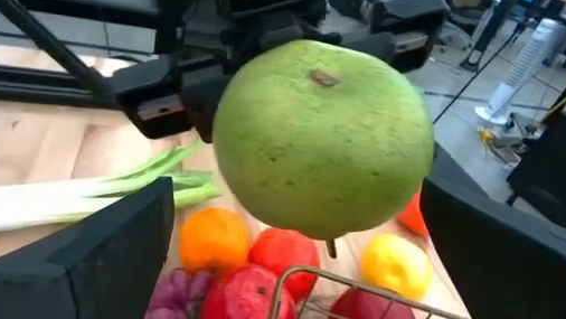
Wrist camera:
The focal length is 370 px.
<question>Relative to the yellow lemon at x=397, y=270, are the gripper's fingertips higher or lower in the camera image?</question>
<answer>Higher.</answer>
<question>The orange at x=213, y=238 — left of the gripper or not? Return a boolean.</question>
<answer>True</answer>
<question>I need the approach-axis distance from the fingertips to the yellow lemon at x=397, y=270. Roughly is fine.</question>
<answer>21 centimetres.</answer>
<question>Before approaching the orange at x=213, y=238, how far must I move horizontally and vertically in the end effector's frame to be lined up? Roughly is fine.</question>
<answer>Left 6 centimetres, down 17 centimetres.</answer>
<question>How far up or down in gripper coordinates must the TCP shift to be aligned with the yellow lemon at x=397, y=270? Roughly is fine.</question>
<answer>Down 22 centimetres.</answer>
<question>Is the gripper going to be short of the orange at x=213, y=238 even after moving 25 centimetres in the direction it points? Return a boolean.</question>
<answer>False</answer>
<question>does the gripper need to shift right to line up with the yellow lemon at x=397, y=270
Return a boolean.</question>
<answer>True</answer>
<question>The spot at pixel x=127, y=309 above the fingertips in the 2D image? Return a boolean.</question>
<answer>False.</answer>
